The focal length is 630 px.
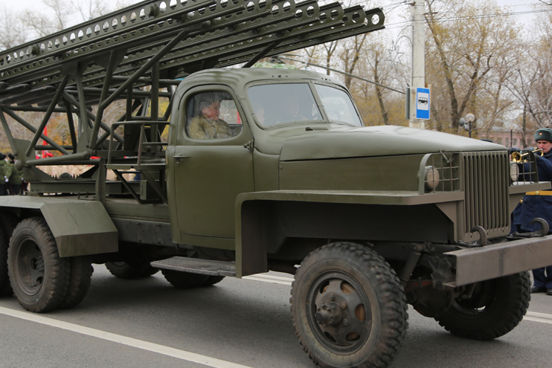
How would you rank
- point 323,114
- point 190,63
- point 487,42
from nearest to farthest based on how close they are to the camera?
point 323,114 < point 190,63 < point 487,42

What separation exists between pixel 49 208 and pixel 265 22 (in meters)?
2.82

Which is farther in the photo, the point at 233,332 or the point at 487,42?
the point at 487,42

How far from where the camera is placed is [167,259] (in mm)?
5875

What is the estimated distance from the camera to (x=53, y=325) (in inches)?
229

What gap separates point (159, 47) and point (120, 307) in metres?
2.76

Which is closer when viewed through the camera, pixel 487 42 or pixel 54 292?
pixel 54 292

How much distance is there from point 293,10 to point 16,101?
441cm

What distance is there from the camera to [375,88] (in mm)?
43647

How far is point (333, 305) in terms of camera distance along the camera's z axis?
438 cm

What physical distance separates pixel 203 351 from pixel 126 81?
9.47 feet

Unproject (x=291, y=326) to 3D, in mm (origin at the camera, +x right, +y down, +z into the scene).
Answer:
(138, 1310, 5848)

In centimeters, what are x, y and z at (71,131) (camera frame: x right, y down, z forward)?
(-269, -69, 821)

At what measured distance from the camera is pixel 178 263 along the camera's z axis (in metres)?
5.60

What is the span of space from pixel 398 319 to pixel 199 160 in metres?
2.21

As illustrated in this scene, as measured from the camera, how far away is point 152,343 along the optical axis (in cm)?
524

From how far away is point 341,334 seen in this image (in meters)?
4.40

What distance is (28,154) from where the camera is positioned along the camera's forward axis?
25.0ft

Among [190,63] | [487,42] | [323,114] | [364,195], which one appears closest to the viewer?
[364,195]

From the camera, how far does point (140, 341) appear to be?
5.28m

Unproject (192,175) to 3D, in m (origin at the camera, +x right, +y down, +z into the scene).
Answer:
(-0.73, -0.07, 5.50)

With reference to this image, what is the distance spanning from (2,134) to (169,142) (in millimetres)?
39952

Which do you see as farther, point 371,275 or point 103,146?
point 103,146
